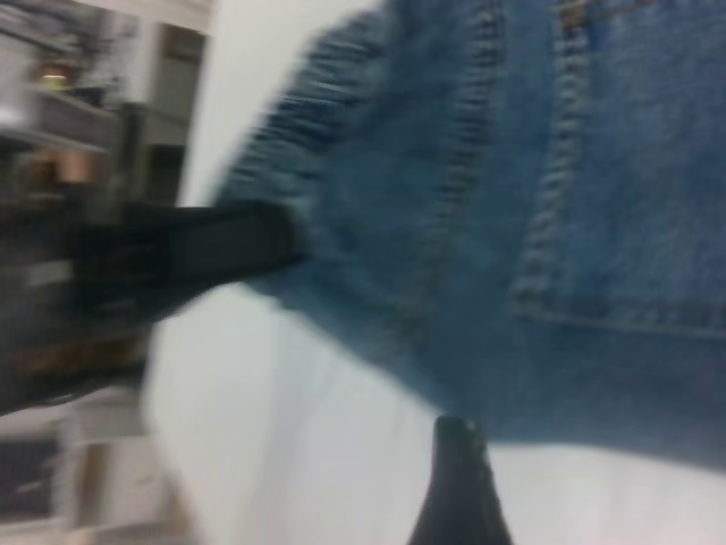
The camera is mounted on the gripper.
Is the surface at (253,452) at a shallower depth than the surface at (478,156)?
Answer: no
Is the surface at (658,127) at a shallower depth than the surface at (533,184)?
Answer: yes
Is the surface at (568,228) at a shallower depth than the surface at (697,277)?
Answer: no
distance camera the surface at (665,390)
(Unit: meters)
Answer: approximately 0.232 m
